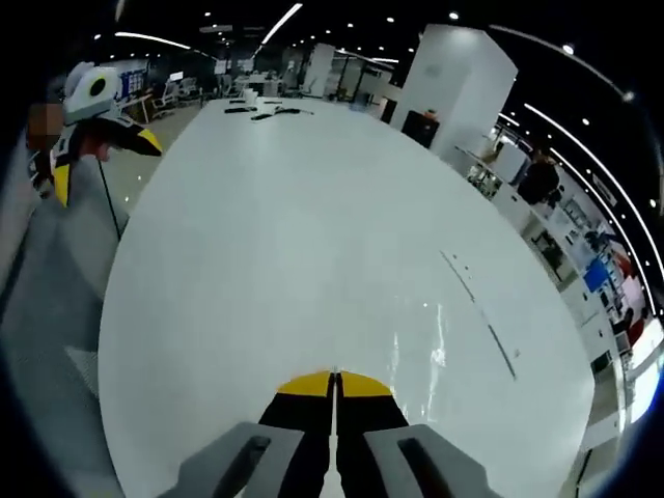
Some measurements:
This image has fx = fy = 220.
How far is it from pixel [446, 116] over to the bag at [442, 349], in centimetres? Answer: 286.2cm
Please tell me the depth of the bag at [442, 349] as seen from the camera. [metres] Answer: 0.259m
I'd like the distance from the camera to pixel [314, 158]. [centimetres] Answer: 52.7cm
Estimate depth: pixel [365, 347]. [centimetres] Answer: 24.0cm
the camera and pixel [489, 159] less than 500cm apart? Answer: yes
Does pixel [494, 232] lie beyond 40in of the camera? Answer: no
